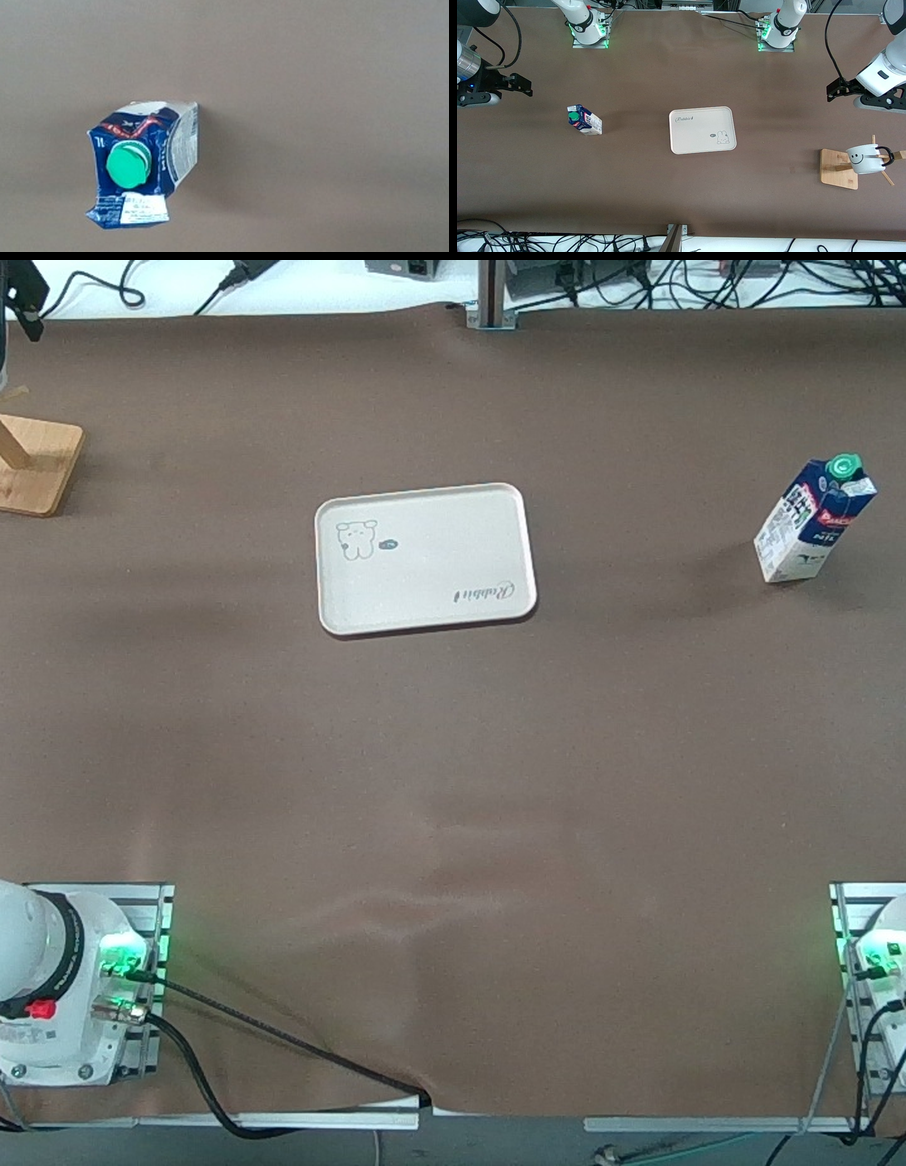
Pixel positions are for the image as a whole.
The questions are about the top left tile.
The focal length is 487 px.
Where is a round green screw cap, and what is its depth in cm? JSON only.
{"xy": [129, 166], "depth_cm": 35.2}
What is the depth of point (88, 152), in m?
0.556
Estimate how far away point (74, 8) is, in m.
0.524
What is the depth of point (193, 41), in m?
0.532
